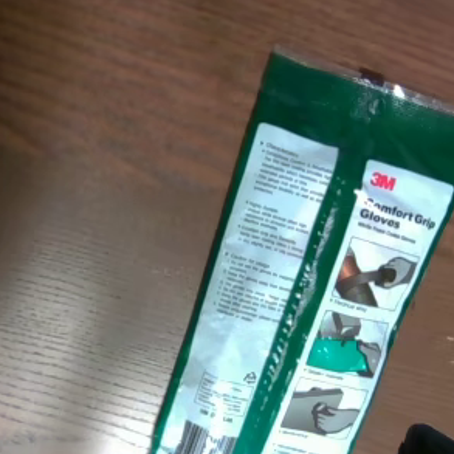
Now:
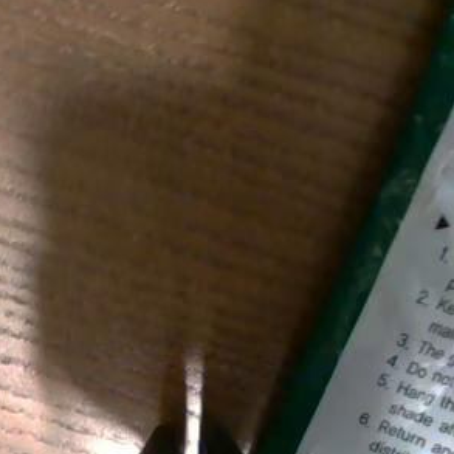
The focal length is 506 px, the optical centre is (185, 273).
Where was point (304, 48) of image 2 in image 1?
[193, 216]
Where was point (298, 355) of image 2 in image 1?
[199, 292]
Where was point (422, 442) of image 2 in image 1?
[229, 309]
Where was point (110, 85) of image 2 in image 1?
[148, 226]
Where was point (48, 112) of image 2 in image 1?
[133, 232]
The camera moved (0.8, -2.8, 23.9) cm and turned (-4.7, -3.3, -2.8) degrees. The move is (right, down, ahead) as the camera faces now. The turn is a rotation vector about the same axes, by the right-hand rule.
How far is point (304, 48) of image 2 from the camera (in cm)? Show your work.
Match in image 1: (193, 216)
Lens distortion: small
Corrected for the turn = (193, 216) rotated by (4.7, 3.3, 2.8) degrees = (226, 174)
Parallax in y = 174 − 48 = 126 px
Pixels from centre = 174 − 273 = -99 px
Depth = (focal length × move down − pixels from centre × move ahead) / parallax = (506 × (-2.8) − (-99) × 23.9) / 126 = (-1416.8 − (-2366.1)) / 126 = 949.3 / 126 = 7.5 cm
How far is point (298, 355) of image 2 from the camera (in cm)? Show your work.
Match in image 1: (199, 292)
Lens distortion: small
Corrected for the turn = (199, 292) rotated by (4.7, 3.3, 2.8) degrees = (228, 252)
Parallax in y = 252 − 355 = -103 px
Pixels from centre = 252 − 273 = -21 px
Depth = (focal length × move down − pixels from centre × move ahead) / parallax = (506 × (-2.8) − (-21) × 23.9) / (-103) = (-1416.8 − (-501.9)) / (-103) = -914.9 / (-103) = 8.9 cm
